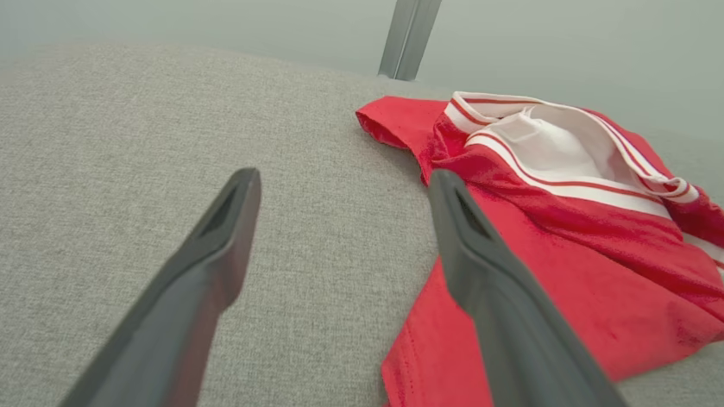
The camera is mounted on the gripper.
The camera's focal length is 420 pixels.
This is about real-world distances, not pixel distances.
[request] Work out how far pixel (x=644, y=13) is from pixel (x=98, y=330).
[reply] about 89.2 cm
[request] Can you tell if pixel (x=676, y=189) is more than 51 cm away from the camera? Write 1 for yes and 0 for no.
[reply] 0
[request] How far is pixel (x=314, y=40) to pixel (x=501, y=184)?
[reply] about 54.6 cm
[request] I'd like the distance from the camera to pixel (x=644, y=13).
[reply] about 71.8 cm
[request] Where along the depth axis is pixel (x=626, y=24), counting from the camera?
[reply] about 73.0 cm
[request] Depth comparison between pixel (x=98, y=330) and pixel (x=501, y=184): which is farther?
[reply] pixel (x=501, y=184)
[request] From pixel (x=464, y=286), how far is pixel (x=676, y=189)?
[reply] about 24.1 cm
[request] what is distance of pixel (x=464, y=286) to the camera
[reply] about 8.6 cm
